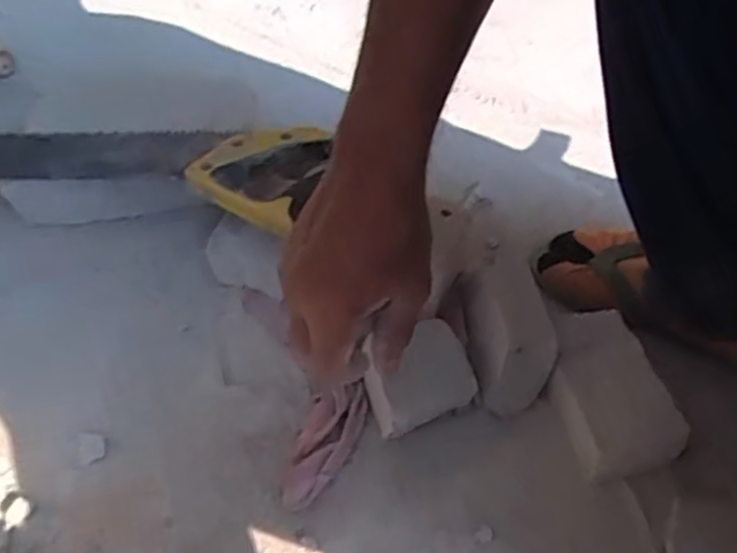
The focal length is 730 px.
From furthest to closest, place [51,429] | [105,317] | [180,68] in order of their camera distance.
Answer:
[180,68] → [105,317] → [51,429]

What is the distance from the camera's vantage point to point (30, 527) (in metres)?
0.521

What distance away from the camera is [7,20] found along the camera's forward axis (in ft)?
2.904

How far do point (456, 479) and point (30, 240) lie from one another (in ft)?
1.450

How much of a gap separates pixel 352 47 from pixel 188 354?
466 mm

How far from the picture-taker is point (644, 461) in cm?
54.0

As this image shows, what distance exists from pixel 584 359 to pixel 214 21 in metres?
0.627

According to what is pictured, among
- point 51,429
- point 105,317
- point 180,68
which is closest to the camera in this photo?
point 51,429

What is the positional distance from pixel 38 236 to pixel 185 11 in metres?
0.380

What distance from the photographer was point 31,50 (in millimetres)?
809

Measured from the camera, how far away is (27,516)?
1.722 feet

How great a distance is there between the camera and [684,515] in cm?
51.6

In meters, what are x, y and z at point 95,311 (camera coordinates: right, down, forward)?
(-0.234, 0.030, 0.639)

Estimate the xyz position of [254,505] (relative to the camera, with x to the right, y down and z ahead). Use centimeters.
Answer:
(-8.1, 16.4, 53.0)

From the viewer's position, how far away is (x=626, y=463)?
53.6cm

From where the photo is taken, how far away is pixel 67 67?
0.793m

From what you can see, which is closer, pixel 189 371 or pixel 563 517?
pixel 563 517

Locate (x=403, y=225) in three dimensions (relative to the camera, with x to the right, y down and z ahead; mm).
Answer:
(19, -28, 404)

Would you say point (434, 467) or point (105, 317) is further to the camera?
point (105, 317)

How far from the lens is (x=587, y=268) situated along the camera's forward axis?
63.6 cm

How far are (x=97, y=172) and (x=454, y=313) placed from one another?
1.056ft

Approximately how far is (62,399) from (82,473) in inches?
2.65

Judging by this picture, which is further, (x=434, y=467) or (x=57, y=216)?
(x=57, y=216)
